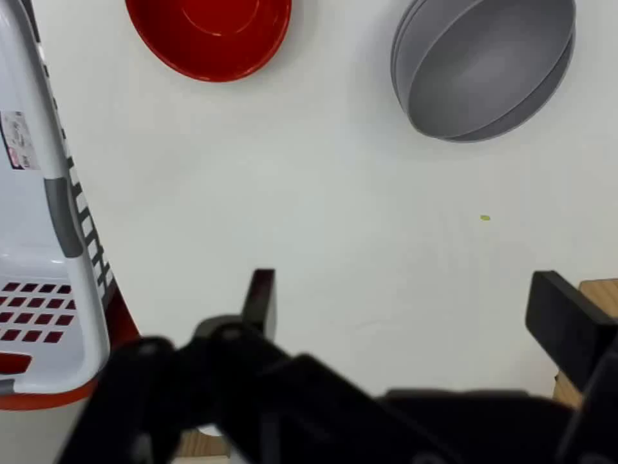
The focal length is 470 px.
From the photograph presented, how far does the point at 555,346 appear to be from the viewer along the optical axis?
142 mm

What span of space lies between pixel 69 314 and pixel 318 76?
27.38 inches

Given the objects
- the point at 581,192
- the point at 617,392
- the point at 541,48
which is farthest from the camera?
the point at 581,192

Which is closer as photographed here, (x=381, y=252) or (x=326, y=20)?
(x=326, y=20)

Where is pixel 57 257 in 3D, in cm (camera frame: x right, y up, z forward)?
(-54.0, -5.5, 102.5)

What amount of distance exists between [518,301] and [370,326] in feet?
0.762

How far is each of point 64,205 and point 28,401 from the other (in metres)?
0.426

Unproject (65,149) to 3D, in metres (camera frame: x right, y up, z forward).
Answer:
(-0.315, 0.107, 0.619)

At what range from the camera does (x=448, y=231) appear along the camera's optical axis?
2.167ft

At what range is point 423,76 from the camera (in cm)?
48.9

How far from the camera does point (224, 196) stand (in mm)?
637

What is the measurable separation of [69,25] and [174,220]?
0.261m

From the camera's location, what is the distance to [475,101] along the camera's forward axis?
50.7 cm

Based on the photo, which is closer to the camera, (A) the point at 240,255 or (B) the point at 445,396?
(B) the point at 445,396

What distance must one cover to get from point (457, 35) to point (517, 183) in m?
0.221

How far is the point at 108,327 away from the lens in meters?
0.792

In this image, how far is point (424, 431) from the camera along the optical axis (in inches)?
3.00

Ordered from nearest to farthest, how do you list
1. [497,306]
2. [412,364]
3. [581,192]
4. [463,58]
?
[463,58] → [581,192] → [497,306] → [412,364]

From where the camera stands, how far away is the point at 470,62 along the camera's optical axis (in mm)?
507

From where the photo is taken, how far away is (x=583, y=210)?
0.636m

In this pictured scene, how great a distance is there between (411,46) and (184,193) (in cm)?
35.4

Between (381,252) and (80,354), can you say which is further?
(80,354)

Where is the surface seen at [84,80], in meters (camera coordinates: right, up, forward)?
(-0.264, 0.177, 0.560)
